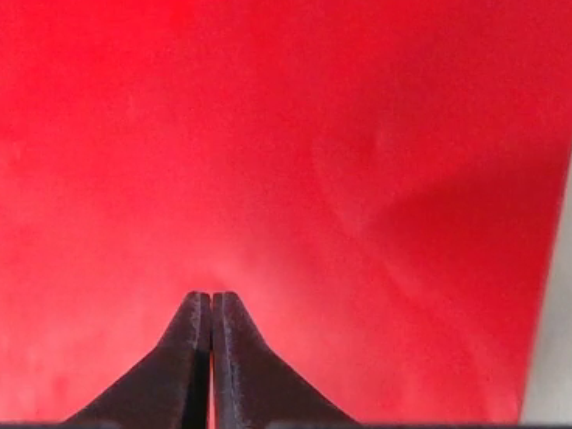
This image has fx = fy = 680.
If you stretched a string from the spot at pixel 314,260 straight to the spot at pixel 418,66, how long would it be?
6.1 cm

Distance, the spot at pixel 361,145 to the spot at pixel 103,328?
10.5 cm

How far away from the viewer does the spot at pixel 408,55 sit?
18.9 cm

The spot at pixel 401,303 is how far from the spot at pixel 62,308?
11.6 cm

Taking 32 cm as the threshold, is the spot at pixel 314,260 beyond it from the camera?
no

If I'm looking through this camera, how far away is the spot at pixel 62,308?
22.8 cm

